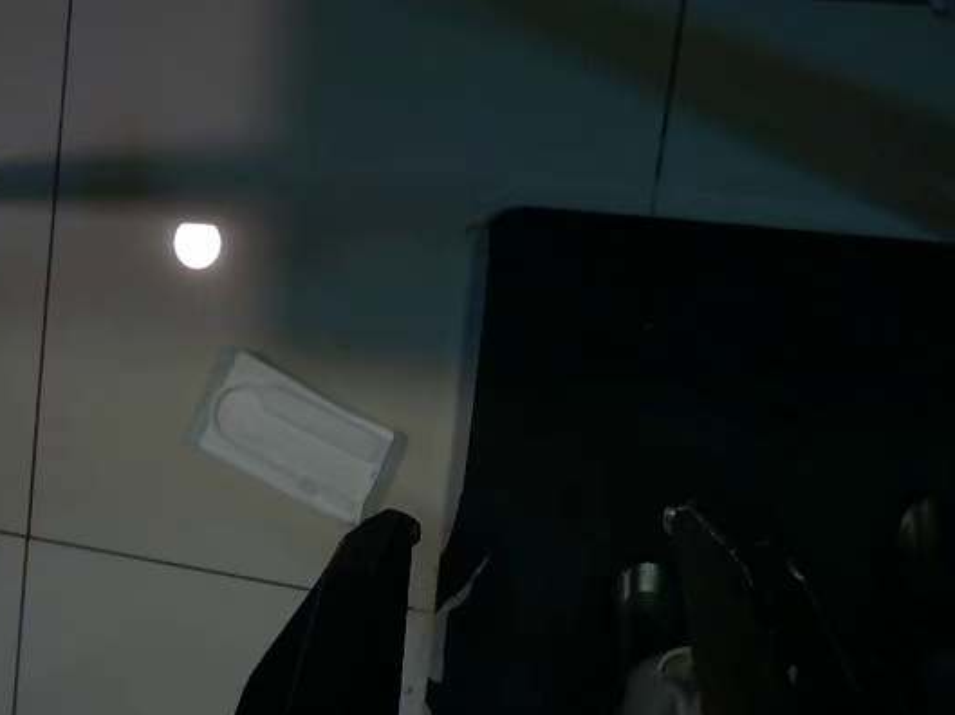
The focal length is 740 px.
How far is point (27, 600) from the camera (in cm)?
75.4
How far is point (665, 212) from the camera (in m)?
0.649
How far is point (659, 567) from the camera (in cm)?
65.9
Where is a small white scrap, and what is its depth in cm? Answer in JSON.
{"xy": [271, 427], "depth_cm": 70.7}
